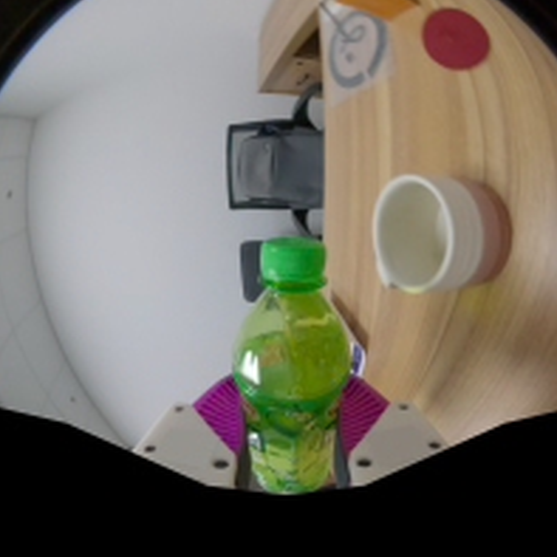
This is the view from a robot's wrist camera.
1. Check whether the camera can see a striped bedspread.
no
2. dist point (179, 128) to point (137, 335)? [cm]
141.7 cm
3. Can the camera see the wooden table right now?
yes
